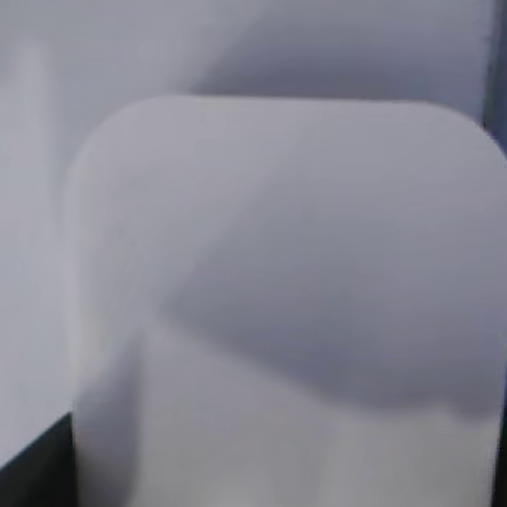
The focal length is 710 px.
Question: The distance from the gripper fingertips to the eraser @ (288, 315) is what?
Answer: 33 millimetres.

